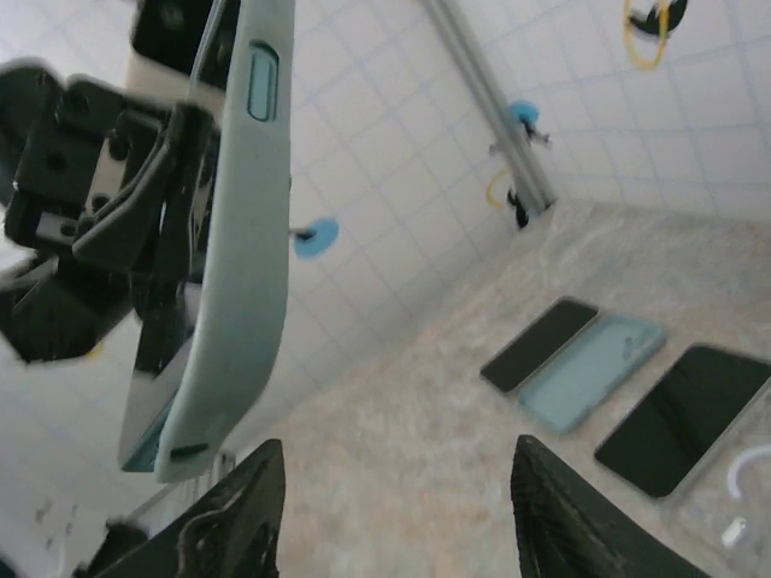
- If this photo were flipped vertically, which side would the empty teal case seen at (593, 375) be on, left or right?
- right
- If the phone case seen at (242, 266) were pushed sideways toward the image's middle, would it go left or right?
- right
